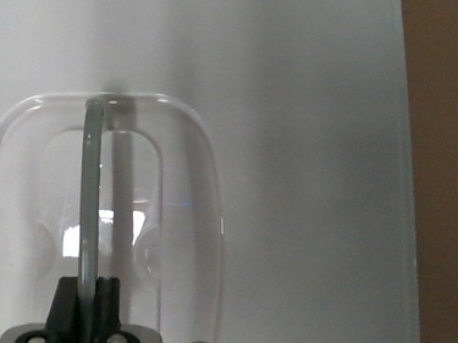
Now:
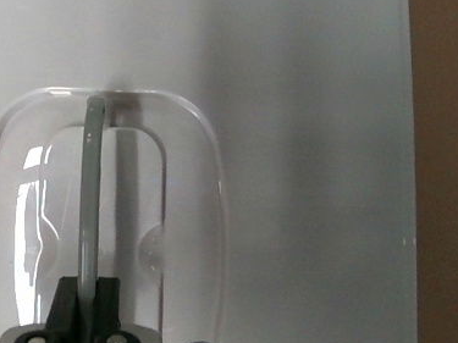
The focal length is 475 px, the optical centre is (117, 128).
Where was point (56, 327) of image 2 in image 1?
on the gripper
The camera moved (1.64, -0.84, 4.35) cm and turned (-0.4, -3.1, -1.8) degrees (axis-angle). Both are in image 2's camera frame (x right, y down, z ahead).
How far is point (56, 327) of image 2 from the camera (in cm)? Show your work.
In image 1: it moves with the camera, so can't triangulate
Estimated depth ≈ 12.7 cm
